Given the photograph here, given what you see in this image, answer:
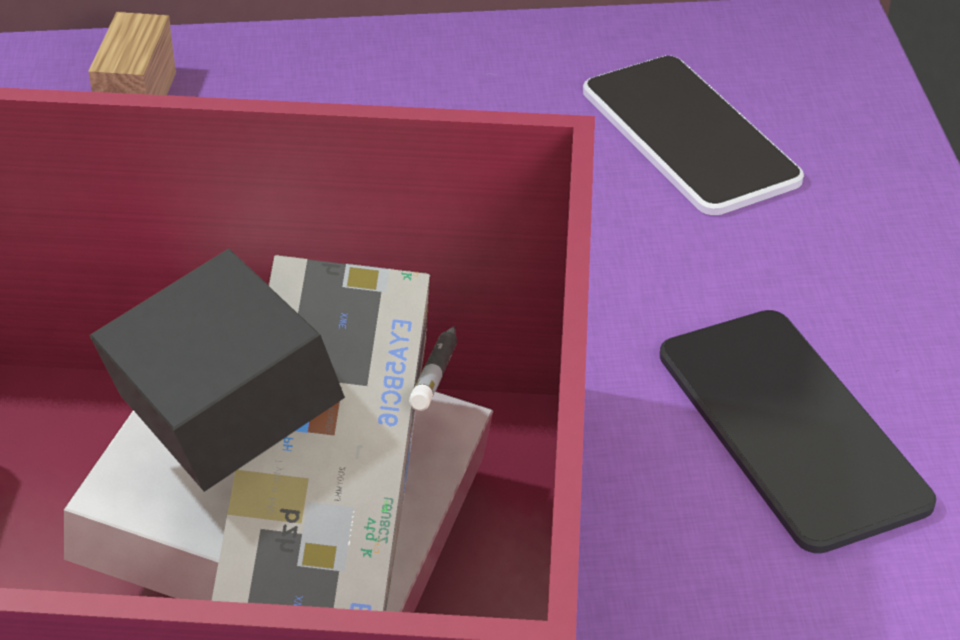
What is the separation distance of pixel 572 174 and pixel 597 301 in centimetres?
20.5

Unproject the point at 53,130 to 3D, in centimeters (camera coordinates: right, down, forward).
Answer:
(-19.6, -8.7, 83.1)

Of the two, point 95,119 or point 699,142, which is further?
point 699,142

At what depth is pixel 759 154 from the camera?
106.7 cm

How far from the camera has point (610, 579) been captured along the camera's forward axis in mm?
834

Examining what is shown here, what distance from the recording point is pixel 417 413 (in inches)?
33.12

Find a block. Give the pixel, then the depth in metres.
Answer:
(135,56), 1.078 metres

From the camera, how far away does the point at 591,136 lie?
804 millimetres

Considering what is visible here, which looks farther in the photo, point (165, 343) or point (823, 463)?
point (823, 463)

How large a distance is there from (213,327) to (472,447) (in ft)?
0.49

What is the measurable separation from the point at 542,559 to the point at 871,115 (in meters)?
0.42

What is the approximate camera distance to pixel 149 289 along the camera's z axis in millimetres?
892

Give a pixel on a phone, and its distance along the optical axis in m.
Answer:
[797, 431], 0.896 m

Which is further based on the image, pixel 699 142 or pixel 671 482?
pixel 699 142

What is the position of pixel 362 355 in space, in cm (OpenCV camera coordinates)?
(-4.9, 1.5, 75.7)

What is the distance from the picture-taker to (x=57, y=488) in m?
0.87

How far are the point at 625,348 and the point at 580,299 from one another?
23.4 centimetres

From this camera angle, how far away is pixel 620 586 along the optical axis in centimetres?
83.1

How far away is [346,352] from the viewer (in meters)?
0.76
